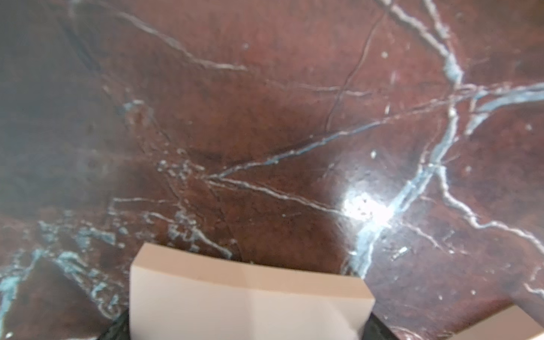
Seen from the camera, point (437, 81) lies at a depth of 7 cm.
Looking through the camera, point (176, 207) is about 8 cm away.
Measured from the camera, point (401, 191) is 8 cm away.
The distance from the camera to point (541, 50) is 7 cm.
Checking point (95, 315) against point (78, 11), the one with less depth is point (78, 11).
The distance between the lens and point (395, 124) is 8 cm.
